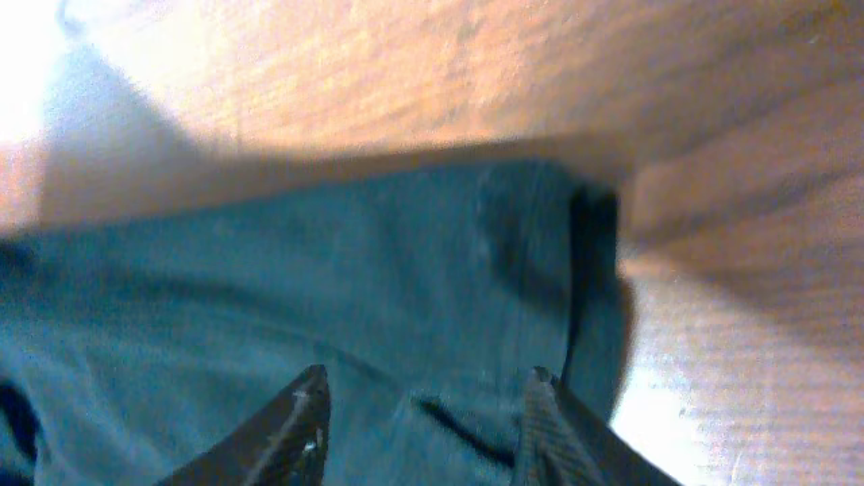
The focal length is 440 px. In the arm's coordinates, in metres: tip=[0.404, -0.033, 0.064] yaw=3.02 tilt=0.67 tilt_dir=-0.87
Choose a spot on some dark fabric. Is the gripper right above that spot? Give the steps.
Dark fabric: at (394, 277)
Where the gripper would land: (527, 340)
Gap right in the picture: about -0.055 m
Gap up in the picture: about 0.020 m
Picture right, in the arm's axes = (cos(yaw), sin(yaw)) = (cos(3.02), sin(3.02)) = (-0.993, 0.121)
Picture up, in the arm's axes = (-sin(yaw), cos(yaw)) = (-0.121, -0.993)
Move = gap right * picture right + gap up * picture up = -0.055 * (-0.993, 0.121) + 0.020 * (-0.121, -0.993) = (0.052, -0.027) m
Target = tip + move = (0.404, -0.033) + (0.052, -0.027) = (0.456, -0.060) m
Distance to move = sqrt(0.052^2 + (-0.027)^2) = 0.059 m
Lined up (within 0.02 m)? 0.059 >= 0.02, so no
